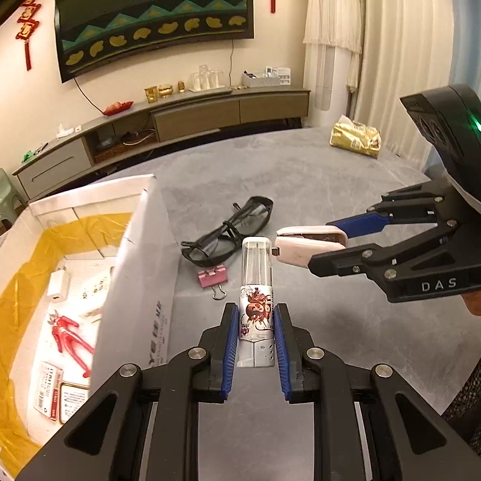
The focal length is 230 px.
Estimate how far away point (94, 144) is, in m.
1.162
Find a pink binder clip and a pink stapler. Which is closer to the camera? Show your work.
Pink binder clip: pixel (213, 276), depth ≈ 25.5 cm
Pink stapler: pixel (297, 244), depth ≈ 17.0 cm
Compare the depths: 17.0 < 25.5
Closer to the camera: pink stapler
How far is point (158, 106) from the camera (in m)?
1.120
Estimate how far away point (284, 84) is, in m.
1.531
